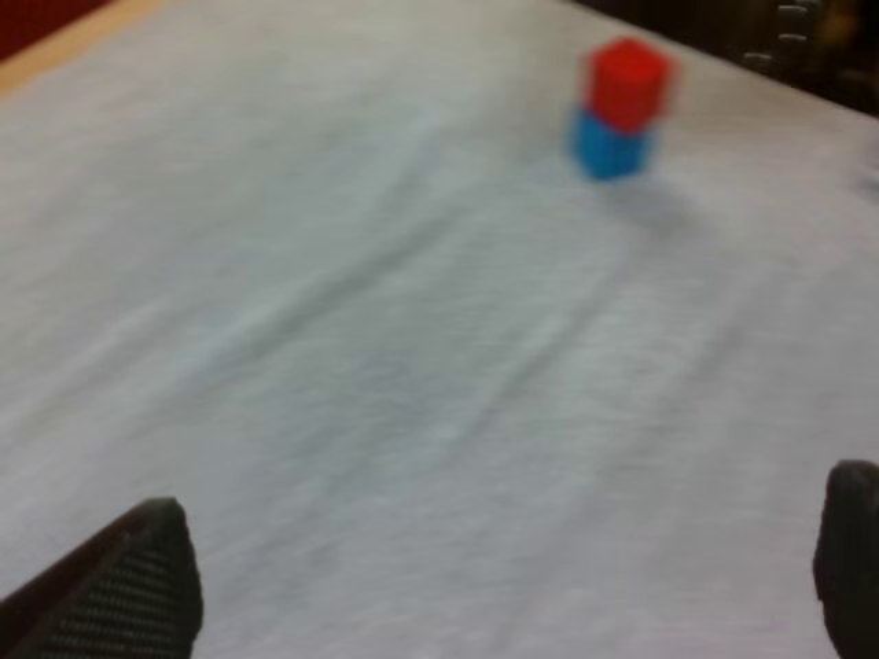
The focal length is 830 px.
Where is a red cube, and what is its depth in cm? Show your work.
Pixel: (626, 74)
Endpoints: (612, 126), (634, 39)
Apparent size = √((634 - 612)² + (126 - 39)²) = 90 px
True size ≈ 5.6 cm
Depth = focal length · true size / apparent size = 830 · 5.6 / 90 = 51.6 cm
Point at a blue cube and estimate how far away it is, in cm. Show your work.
Pixel: (611, 154)
Endpoints: (573, 139), (646, 161)
Apparent size = √((646 - 573)² + (161 - 139)²) = 76 px
True size ≈ 5.0 cm
Depth = focal length · true size / apparent size = 830 · 5.0 / 76 = 54.6 cm
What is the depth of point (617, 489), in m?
0.42
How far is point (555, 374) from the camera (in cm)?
46.2
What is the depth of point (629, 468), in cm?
42.5
